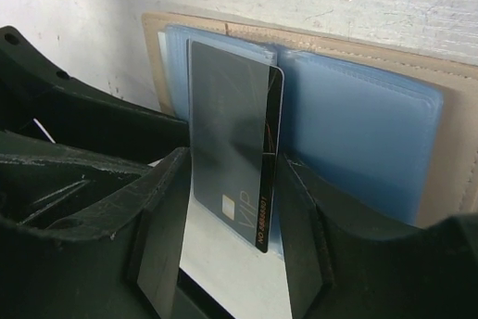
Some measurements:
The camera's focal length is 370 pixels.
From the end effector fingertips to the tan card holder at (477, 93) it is 8.8 cm.
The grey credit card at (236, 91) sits 14.8 cm from the camera.
